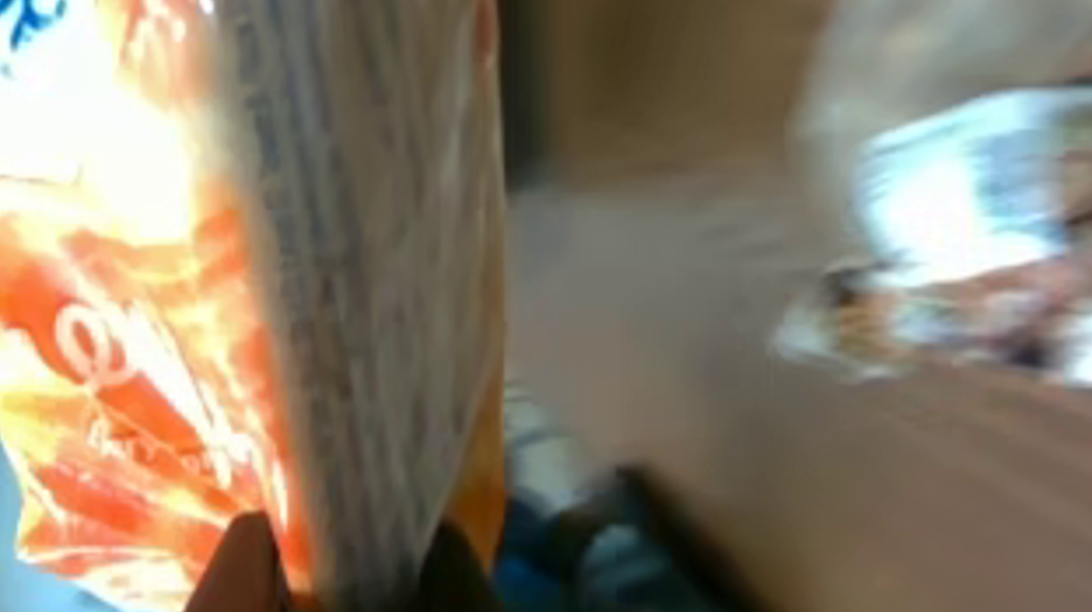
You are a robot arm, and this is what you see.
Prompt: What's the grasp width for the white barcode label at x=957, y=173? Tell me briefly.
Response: Approximately 0.037 metres.

